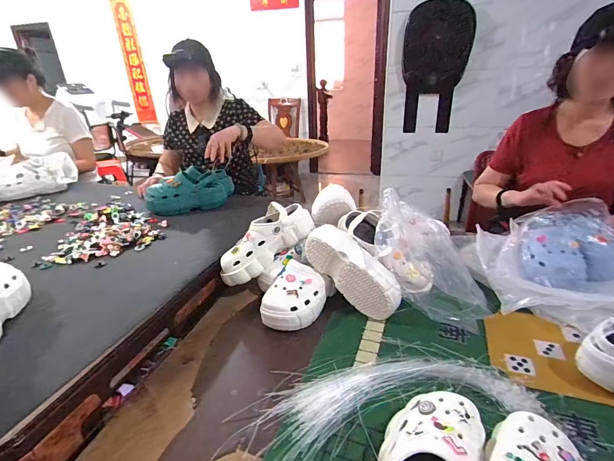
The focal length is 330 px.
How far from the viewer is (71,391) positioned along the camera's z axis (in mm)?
512

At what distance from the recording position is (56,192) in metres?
1.377

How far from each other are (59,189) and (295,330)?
4.175 feet

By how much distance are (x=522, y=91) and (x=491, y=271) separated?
5.133 ft

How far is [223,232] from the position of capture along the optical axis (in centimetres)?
94.6

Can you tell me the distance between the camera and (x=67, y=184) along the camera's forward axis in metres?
1.424

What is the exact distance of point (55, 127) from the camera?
1.664 meters

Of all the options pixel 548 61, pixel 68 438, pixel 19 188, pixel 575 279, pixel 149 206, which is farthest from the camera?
pixel 548 61

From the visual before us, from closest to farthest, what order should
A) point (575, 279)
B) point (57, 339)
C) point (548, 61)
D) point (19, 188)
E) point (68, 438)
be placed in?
point (68, 438)
point (57, 339)
point (575, 279)
point (19, 188)
point (548, 61)

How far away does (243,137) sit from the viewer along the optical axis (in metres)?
1.240

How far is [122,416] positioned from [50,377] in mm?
131

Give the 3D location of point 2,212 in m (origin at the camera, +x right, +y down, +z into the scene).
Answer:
(-1.054, -0.061, 1.151)

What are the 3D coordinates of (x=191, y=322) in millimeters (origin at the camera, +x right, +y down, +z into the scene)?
(-267, 212, 768)

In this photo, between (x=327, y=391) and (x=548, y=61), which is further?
(x=548, y=61)

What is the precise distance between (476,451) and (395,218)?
464 mm

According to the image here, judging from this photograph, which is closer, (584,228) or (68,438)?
(68,438)

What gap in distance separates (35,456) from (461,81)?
8.802ft

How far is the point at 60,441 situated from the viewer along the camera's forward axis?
49.8 centimetres

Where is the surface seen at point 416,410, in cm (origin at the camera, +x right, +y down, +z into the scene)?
(15.5, 25.5, 47.1)

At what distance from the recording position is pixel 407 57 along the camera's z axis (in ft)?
7.586

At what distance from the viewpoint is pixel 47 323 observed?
624mm

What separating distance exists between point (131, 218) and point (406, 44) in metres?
2.149

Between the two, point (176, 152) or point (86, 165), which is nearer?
point (176, 152)
